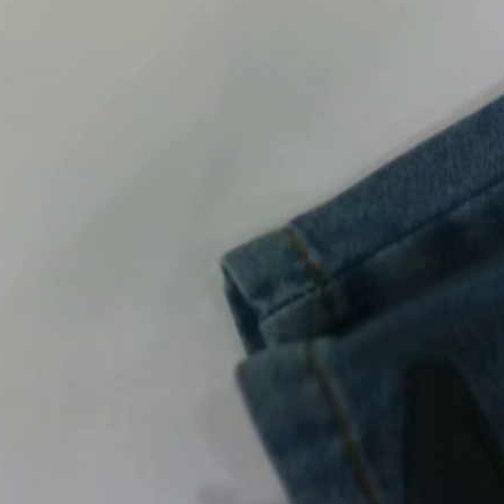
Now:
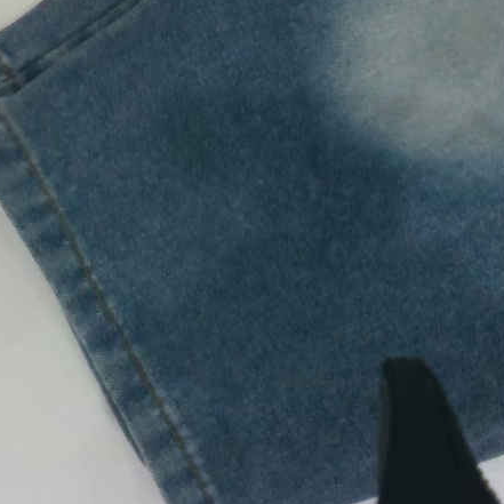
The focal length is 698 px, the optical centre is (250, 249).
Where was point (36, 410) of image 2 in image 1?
out of view
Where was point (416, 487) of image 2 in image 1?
on the gripper
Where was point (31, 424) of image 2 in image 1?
out of view
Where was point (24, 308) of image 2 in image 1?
out of view
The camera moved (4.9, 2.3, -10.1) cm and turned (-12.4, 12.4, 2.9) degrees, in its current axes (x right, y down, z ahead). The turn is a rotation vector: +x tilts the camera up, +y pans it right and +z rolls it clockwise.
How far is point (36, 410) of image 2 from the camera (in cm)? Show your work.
Same point in image 1: out of view, so can't triangulate
Depth by eye ≈ 24.7 cm
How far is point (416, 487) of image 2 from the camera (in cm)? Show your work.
Same point in image 1: it moves with the camera, so can't triangulate
Depth by eye ≈ 8.5 cm
